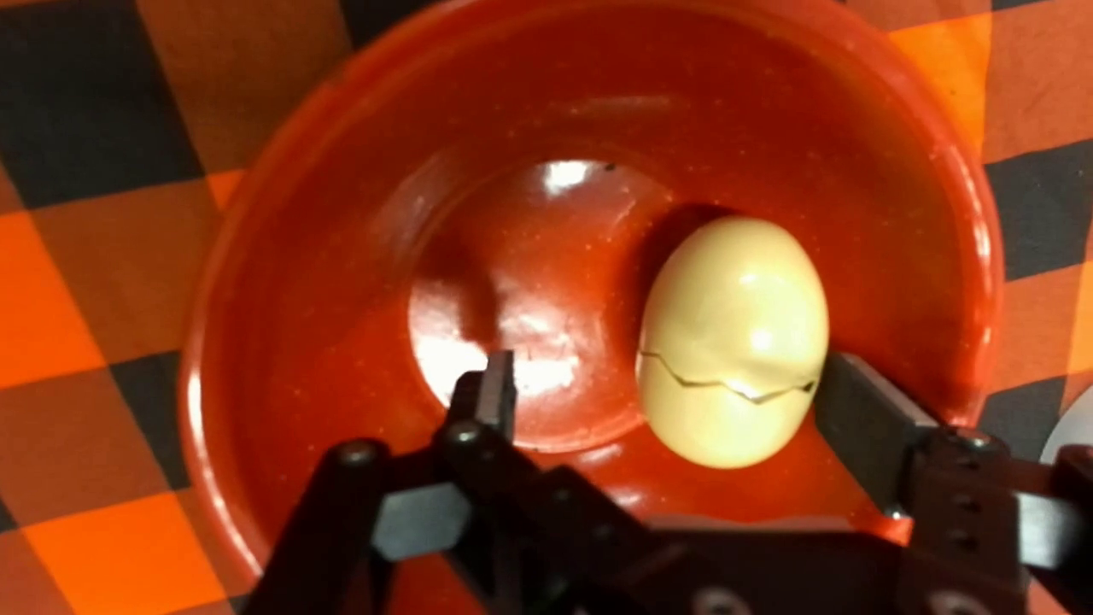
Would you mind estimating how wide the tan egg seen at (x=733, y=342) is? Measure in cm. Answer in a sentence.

A gripper closing on the tan egg seen at (x=733, y=342) needs an opening of about 4.2 cm.

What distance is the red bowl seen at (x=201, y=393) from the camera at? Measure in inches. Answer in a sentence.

Seen from the camera, the red bowl seen at (x=201, y=393) lies at a depth of 4.8 in.

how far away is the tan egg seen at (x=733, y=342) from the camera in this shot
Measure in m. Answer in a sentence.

The distance from the camera to the tan egg seen at (x=733, y=342) is 0.140 m.

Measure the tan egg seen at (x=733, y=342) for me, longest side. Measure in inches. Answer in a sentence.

In the real world, the longest dimension of the tan egg seen at (x=733, y=342) is about 2.4 in.

